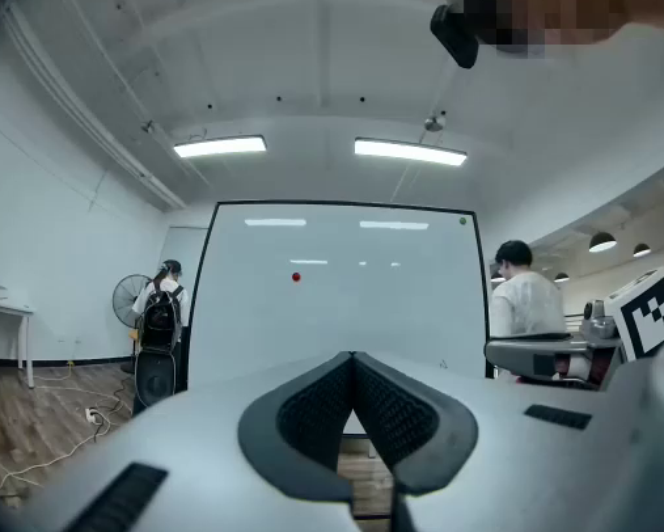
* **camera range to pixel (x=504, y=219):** 2.59 m
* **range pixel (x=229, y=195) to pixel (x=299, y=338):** 3.84 m
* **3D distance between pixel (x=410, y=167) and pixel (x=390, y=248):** 2.76 m
